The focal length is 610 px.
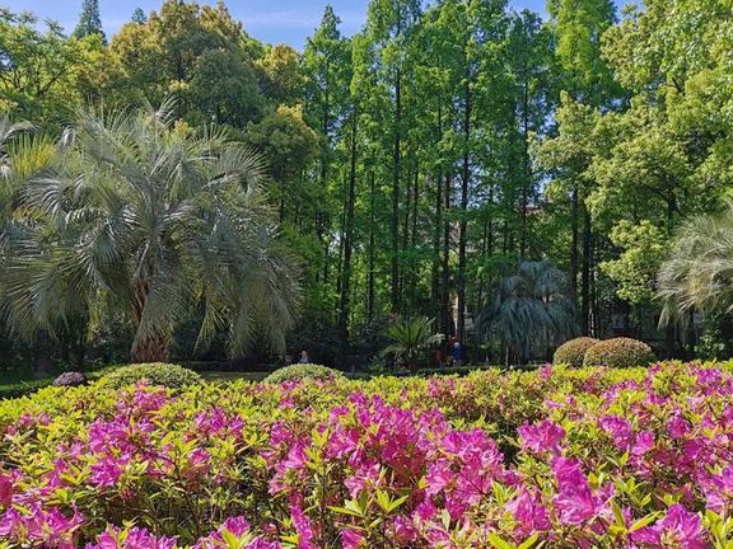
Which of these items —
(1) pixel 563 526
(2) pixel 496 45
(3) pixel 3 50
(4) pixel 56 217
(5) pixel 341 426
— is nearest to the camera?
(1) pixel 563 526

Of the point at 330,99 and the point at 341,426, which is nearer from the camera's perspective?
the point at 341,426

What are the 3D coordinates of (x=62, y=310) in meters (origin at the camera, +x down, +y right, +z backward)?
(0.54, -4.52, -9.09)

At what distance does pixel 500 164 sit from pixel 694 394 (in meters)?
20.5

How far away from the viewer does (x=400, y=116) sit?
24.2m

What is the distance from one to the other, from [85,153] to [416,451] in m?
9.48

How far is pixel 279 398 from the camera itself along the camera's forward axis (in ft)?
14.7

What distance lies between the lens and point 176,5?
20067mm

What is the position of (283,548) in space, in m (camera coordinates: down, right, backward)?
(0.62, -0.19, -1.36)

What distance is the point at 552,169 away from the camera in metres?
22.0

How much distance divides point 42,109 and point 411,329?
481 inches

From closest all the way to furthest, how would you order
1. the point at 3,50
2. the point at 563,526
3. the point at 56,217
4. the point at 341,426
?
1. the point at 563,526
2. the point at 341,426
3. the point at 56,217
4. the point at 3,50

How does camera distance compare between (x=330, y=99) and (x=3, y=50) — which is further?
(x=330, y=99)

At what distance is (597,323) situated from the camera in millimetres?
28123

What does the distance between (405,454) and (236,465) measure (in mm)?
670

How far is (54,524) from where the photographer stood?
164 cm

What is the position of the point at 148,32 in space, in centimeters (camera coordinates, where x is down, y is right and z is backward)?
(-790, -711, -2005)

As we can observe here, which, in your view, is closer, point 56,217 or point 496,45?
point 56,217

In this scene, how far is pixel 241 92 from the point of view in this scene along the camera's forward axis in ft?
64.1

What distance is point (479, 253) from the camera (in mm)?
25605

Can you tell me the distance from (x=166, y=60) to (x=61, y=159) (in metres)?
11.8

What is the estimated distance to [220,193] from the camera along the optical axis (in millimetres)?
10597

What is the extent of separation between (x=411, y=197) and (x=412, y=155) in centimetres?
267
